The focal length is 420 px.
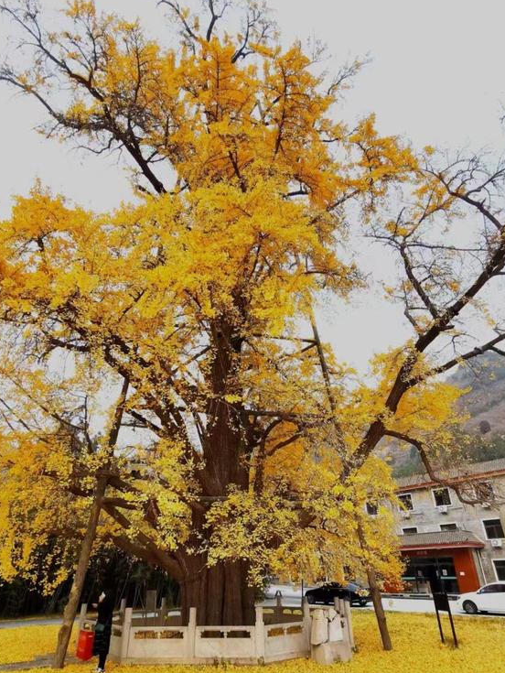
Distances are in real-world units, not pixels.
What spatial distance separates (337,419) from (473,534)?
2388 centimetres

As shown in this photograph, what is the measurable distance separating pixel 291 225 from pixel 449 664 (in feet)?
33.2

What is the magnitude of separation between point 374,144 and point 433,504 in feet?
85.7

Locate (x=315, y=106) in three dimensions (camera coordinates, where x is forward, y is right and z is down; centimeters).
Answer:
(1300, 186, -677)

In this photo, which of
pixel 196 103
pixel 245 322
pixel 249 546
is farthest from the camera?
pixel 196 103

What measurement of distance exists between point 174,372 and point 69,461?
3010 millimetres

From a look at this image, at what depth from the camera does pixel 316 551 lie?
9047mm

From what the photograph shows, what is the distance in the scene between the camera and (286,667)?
8.45 metres

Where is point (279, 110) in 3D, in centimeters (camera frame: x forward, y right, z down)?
(1306, 80, -670)

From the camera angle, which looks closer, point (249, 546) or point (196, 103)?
point (249, 546)

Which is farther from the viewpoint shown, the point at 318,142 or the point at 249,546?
the point at 318,142

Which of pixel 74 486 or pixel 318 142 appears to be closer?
pixel 74 486

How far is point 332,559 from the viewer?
889 centimetres

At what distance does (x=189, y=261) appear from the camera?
857 cm

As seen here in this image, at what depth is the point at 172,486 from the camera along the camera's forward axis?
8669mm

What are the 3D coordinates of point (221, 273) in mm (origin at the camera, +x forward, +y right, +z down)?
(9443, -686, -1384)

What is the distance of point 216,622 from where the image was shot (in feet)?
31.8

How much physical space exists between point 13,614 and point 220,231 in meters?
24.5

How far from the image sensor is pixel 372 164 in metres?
13.3

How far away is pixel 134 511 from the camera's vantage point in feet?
33.4

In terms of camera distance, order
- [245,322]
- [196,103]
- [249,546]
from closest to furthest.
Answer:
[249,546] < [245,322] < [196,103]

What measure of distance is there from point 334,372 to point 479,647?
7.98 metres

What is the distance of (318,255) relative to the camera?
39.6 ft
